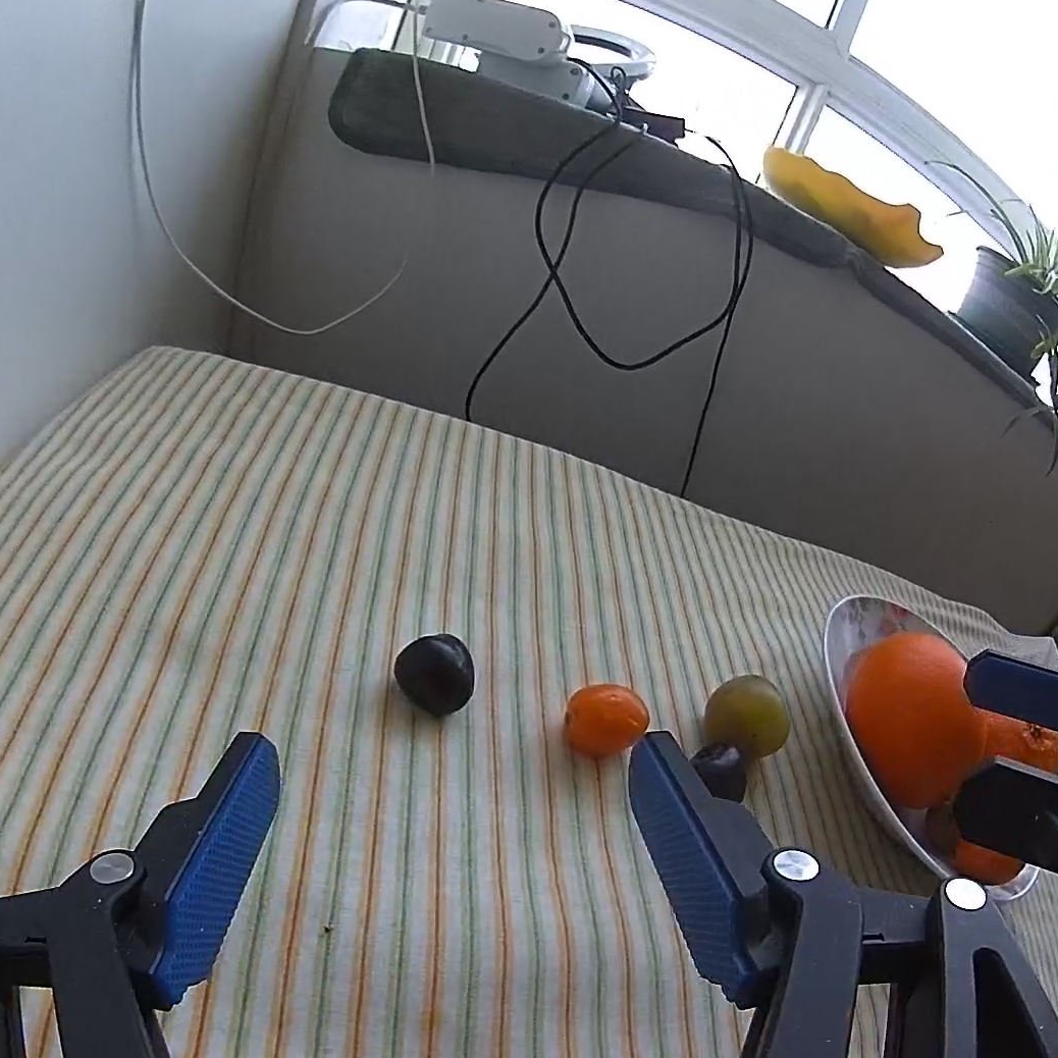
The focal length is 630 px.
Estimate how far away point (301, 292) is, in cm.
45.4
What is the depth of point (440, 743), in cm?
19.0
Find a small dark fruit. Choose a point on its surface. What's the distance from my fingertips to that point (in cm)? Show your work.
Where the fingertips would meet: at (453, 740), depth ≈ 13.1 cm
Small dark fruit: at (436, 666), depth ≈ 19.0 cm
Forward = object depth - fingertip depth = 19.0 - 13.1 = 5.9 cm
Right of the fingertips ≈ -0.5 cm
Down from the fingertips ≈ -0.8 cm
Total distance = sqrt(forward^2 + right^2 + down^2) = sqrt(5.9^2 + (-0.5)^2 + (-0.8)^2) = 6.0 cm
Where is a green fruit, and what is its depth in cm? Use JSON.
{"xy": [748, 711], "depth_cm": 20.5}
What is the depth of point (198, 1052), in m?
0.103
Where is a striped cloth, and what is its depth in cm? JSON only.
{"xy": [454, 1011], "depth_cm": 12.9}
